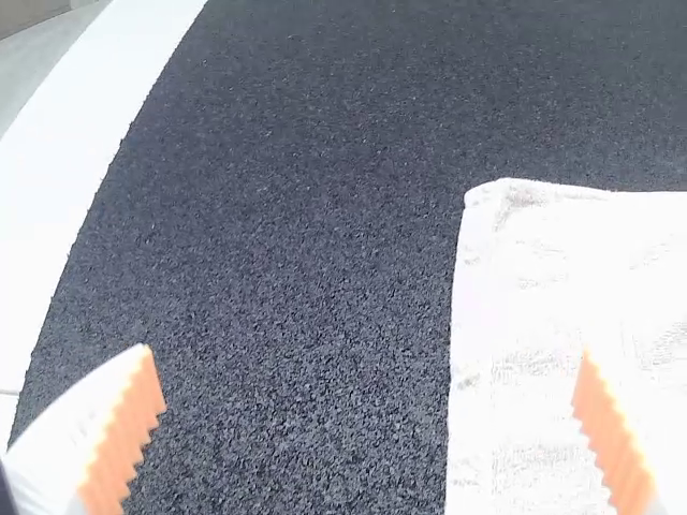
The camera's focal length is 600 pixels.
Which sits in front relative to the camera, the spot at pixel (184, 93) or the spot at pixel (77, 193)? the spot at pixel (77, 193)
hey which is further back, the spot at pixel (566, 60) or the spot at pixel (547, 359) the spot at pixel (566, 60)
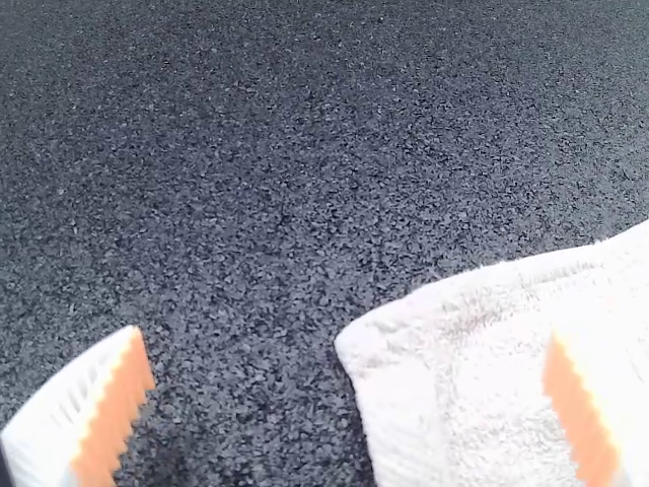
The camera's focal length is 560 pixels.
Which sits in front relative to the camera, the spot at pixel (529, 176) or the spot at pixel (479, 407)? the spot at pixel (479, 407)
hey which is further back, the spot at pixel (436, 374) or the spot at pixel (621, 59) the spot at pixel (621, 59)
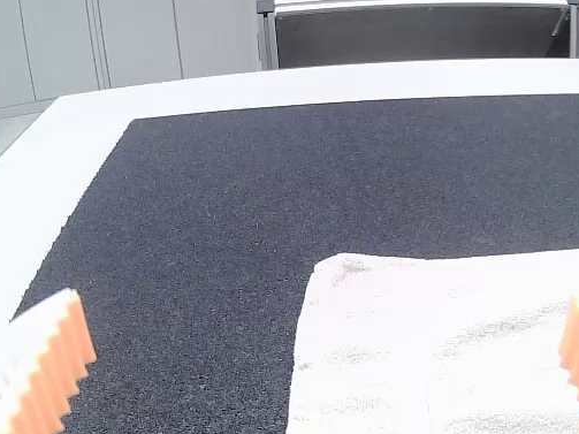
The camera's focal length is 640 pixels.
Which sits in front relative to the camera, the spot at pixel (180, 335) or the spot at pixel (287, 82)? the spot at pixel (180, 335)
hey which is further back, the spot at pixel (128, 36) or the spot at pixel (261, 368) the spot at pixel (128, 36)
